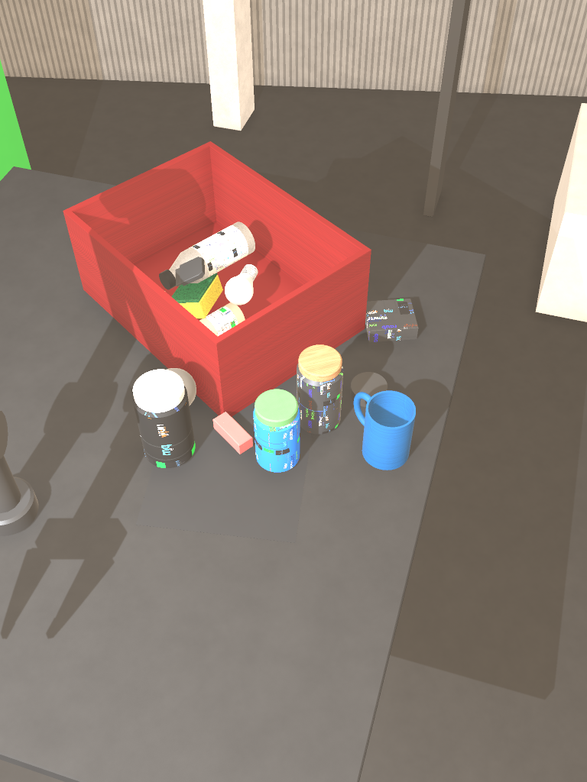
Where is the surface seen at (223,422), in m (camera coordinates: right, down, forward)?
(-0.104, 0.047, 1.244)

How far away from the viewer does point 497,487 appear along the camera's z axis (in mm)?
2163

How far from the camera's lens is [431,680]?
1.83 meters

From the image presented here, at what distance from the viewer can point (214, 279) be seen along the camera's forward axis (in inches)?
54.63

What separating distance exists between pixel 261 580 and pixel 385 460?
250 mm

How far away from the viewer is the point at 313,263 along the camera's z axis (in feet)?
4.60

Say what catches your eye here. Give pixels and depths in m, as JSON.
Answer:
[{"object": "bulb", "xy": [241, 285], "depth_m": 1.347}]

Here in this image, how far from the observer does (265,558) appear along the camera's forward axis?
3.673 feet

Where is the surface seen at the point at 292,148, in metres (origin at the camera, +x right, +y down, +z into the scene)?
(-0.004, -0.927, 3.190)

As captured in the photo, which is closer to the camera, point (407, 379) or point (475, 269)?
point (407, 379)

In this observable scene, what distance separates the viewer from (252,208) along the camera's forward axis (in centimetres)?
146.3

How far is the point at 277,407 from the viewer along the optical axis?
1136 millimetres

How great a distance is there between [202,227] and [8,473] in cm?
66.5

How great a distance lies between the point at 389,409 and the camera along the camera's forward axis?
3.981 ft

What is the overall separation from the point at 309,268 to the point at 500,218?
1.68 metres

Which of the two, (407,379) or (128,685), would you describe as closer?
(128,685)

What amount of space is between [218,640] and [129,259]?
2.410 ft
